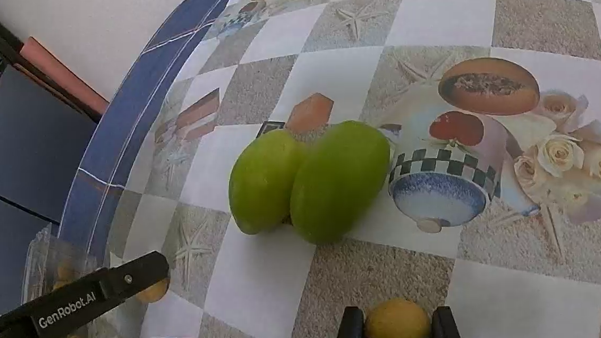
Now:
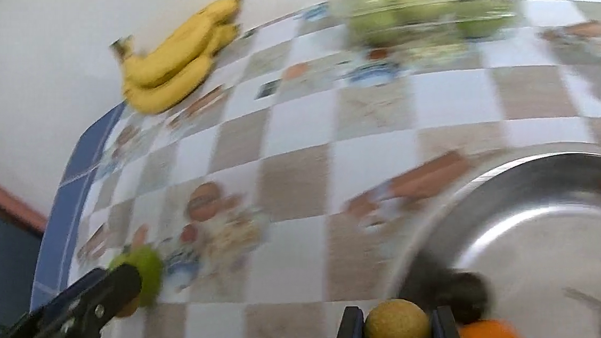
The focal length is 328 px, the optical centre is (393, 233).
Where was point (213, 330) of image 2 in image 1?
[523, 327]
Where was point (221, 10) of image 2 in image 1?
out of view
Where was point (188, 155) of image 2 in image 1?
[429, 13]
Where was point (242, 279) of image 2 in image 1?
[600, 242]
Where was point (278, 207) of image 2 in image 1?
out of view
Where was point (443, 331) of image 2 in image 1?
on the gripper
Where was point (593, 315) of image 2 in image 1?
out of view
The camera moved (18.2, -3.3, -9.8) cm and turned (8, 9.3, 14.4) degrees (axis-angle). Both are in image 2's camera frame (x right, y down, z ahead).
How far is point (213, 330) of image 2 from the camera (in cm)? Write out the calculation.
Same point in image 1: (523, 327)
Lens distortion: too large to triangulate
Depth by eye ~ 21.9 cm
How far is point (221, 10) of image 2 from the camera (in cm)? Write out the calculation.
Same point in image 1: out of view, so can't triangulate
Depth by eye ~ 31.4 cm
